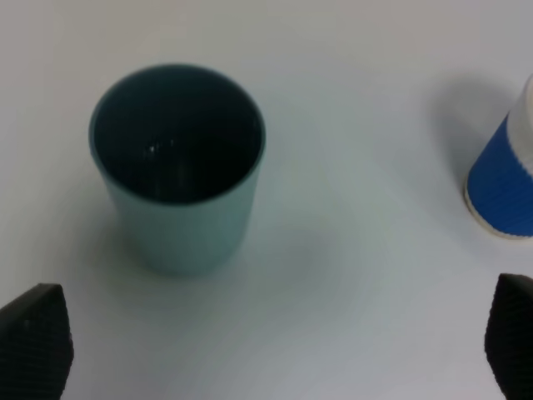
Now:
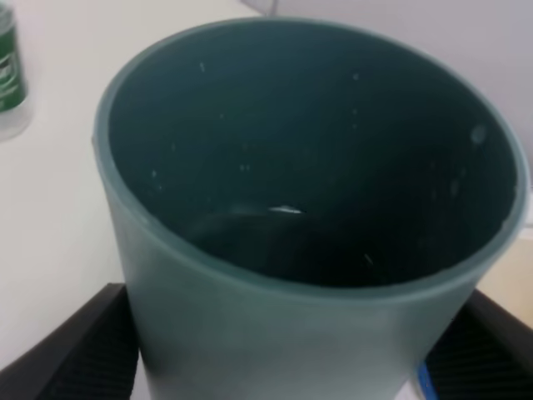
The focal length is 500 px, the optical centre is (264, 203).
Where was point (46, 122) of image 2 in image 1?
out of view
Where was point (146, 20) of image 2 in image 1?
out of view
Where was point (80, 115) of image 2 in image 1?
out of view
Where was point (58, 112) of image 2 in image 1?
out of view
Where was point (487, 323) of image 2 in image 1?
on the gripper
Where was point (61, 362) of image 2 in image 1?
on the gripper
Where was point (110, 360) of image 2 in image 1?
on the gripper
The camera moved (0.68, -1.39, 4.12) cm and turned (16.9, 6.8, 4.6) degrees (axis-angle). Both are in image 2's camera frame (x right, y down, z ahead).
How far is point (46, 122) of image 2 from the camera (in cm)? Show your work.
Match in image 1: out of view, so can't triangulate
Depth by eye: about 37.0 cm
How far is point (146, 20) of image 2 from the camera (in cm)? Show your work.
Match in image 1: out of view, so can't triangulate
Depth by eye: about 51.8 cm
